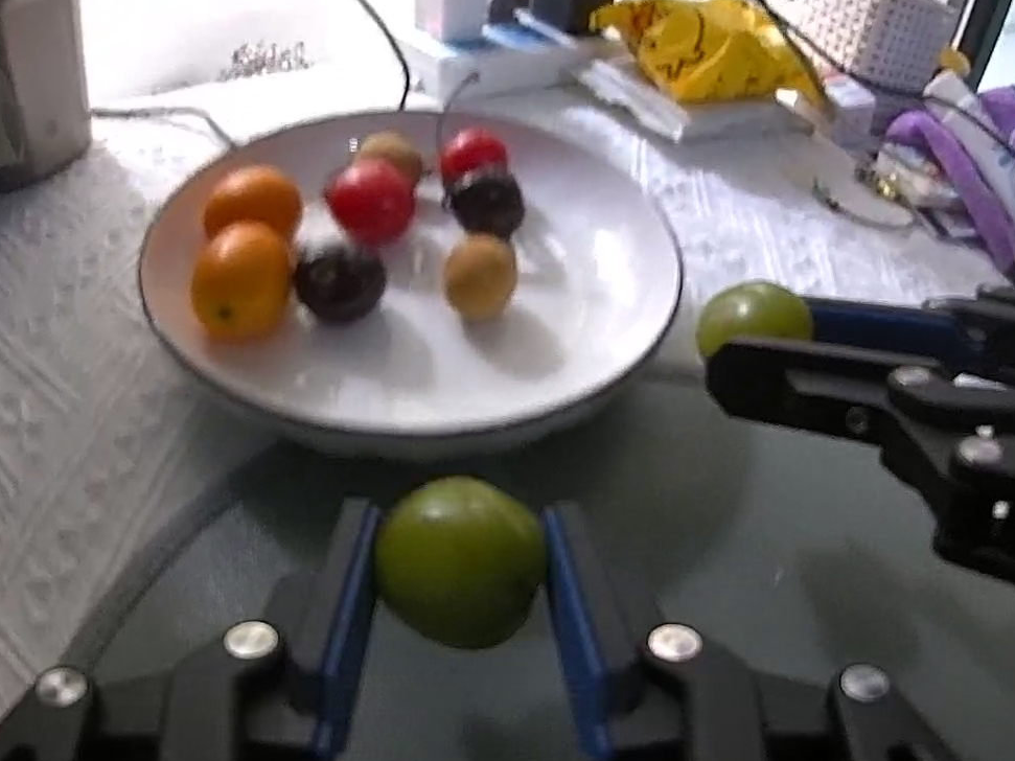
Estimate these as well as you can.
With the gripper opened to 2 inches, will the green fruit located at x=458, y=553 fit between the fingers? Reply YES or NO.

YES.

Give me the depth of the white basket.

12.5 inches.

From where this photo was taken, how far away is the green fruit located at x=458, y=553?

4.0 inches.

